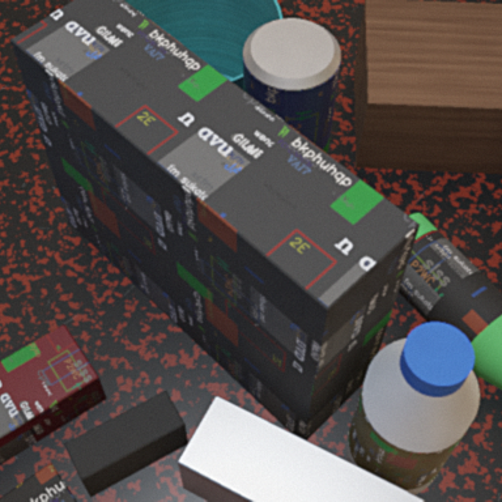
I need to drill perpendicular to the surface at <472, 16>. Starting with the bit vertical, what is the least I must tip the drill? 0°
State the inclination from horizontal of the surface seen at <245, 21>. 86°
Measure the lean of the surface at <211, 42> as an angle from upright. 5°
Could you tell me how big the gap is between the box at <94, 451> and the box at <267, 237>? 4.0 centimeters
